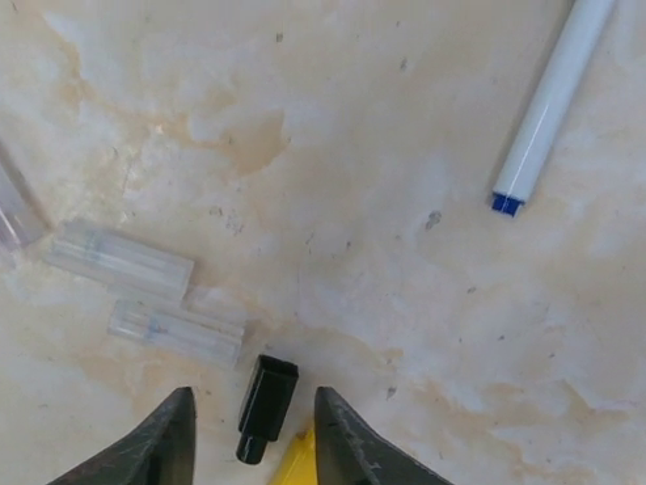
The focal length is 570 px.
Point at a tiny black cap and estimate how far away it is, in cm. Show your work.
Pixel: (273, 383)
Endpoints: (247, 463), (280, 361)
Size in pixels = sqrt((280 - 247)^2 + (463 - 361)^2) = 107 px
Physical size: about 3.5 cm
Distance = focal length * physical size / size in pixels = 570 * 3.5 / 107 = 18.6 cm
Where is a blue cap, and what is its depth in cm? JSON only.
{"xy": [505, 203], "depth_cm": 16.3}
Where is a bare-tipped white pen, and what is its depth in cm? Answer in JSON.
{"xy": [531, 147], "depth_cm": 15.9}
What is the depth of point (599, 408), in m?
0.188
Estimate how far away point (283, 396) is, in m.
0.174
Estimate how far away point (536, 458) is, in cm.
19.3
